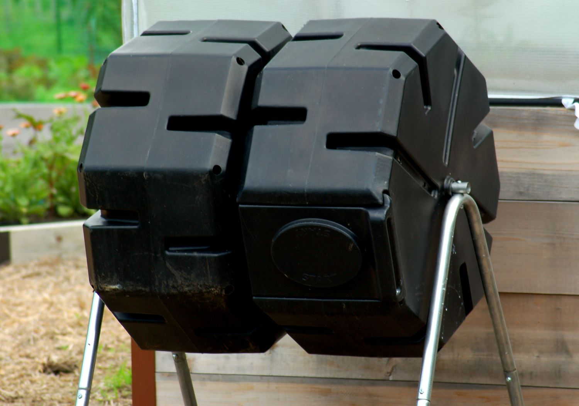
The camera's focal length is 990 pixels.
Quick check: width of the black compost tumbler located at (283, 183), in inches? 28.3in
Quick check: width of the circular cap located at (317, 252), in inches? 5.9in
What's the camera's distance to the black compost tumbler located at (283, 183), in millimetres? 1633mm
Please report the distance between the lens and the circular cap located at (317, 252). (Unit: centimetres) 164.4cm
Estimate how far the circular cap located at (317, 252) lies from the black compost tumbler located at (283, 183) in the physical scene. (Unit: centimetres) 12.7cm
